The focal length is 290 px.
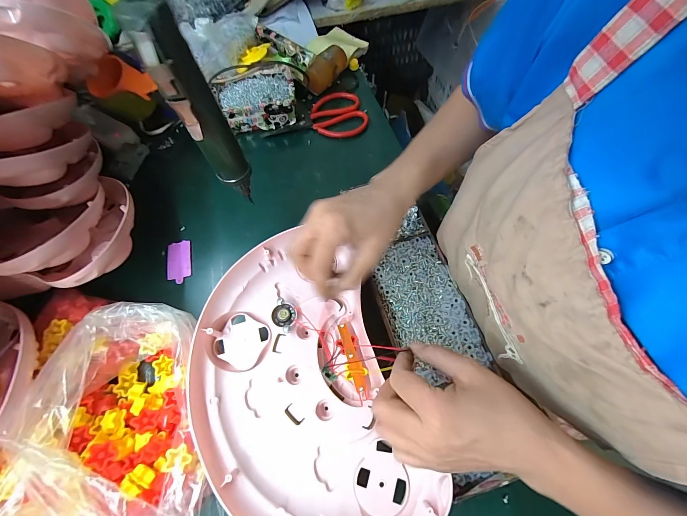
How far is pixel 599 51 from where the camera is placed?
6.78 inches

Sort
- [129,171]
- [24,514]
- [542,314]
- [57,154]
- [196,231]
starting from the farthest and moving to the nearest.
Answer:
[129,171] > [196,231] > [57,154] > [24,514] > [542,314]

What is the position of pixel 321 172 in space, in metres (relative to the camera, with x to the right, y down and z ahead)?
(-0.038, -0.149, 0.511)

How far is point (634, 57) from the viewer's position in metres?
0.162

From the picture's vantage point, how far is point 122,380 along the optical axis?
370 millimetres

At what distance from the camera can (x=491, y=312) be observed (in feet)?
0.945

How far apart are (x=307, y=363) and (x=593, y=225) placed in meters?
0.290

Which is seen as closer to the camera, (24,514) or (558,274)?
(558,274)

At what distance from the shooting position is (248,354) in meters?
0.348

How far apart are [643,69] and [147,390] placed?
20.63 inches

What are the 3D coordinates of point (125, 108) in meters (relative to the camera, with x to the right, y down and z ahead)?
(-0.422, -0.289, 0.570)

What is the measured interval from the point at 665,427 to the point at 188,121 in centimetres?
40.8

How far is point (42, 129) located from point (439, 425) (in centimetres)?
52.4

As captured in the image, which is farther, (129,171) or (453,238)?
(129,171)

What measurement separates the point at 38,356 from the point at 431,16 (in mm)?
944

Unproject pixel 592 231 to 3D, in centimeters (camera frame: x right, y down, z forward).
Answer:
(14.9, -1.6, 17.6)

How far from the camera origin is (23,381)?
0.318 metres

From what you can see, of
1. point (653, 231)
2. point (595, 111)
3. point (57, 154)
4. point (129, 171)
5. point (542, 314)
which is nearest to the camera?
point (653, 231)

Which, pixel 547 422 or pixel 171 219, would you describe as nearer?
pixel 547 422

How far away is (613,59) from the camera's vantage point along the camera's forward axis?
16.9cm

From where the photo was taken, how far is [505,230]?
22.6 centimetres

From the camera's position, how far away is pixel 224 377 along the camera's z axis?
0.335m

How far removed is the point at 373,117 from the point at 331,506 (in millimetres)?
585
